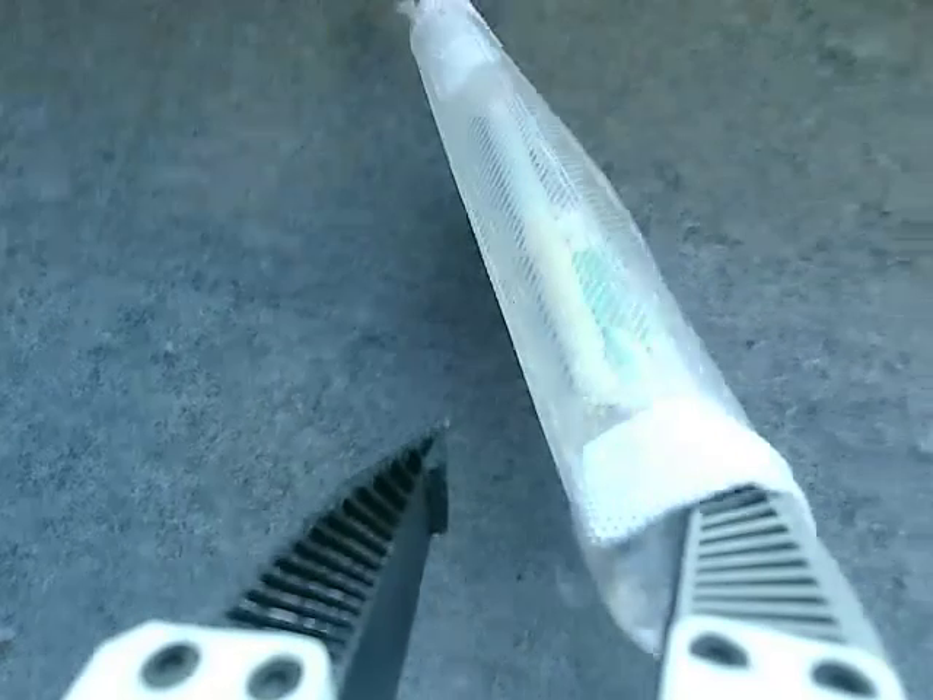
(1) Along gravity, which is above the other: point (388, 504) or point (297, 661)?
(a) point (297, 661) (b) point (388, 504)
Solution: (a) point (297, 661)
